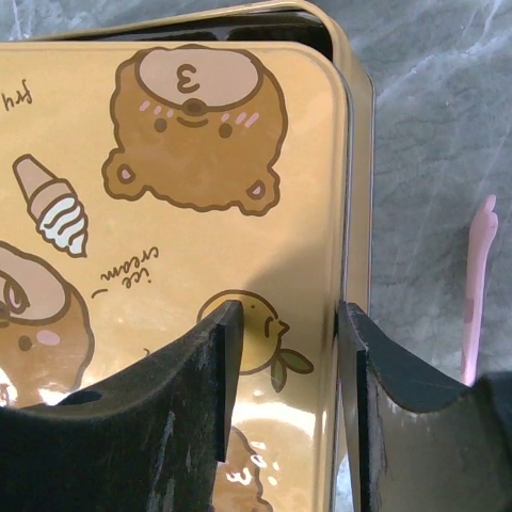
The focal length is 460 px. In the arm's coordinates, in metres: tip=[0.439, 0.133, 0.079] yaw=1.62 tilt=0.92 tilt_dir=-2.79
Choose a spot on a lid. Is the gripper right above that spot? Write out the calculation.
Lid: at (100, 186)
Going straight down, the gripper lands at: (290, 312)
Error right in the image ≈ -0.061 m
Error up in the image ≈ 0.041 m
Image right, in the arm's axes = (cos(yaw), sin(yaw)) = (cos(1.62), sin(1.62)) = (-0.049, 0.999)
Image up, in the arm's axes = (-sin(yaw), cos(yaw)) = (-0.999, -0.049)
Move = error right × image right + error up × image up = -0.061 × (-0.049, 0.999) + 0.041 × (-0.999, -0.049) = (-0.038, -0.063) m
Goal = tip + move = (0.439, 0.133) + (-0.038, -0.063) = (0.401, 0.070) m
Length of the move = √((-0.038)² + (-0.063)²) = 0.074 m
Lined up (within 0.02 m)? 0.074 ≥ 0.02, so no
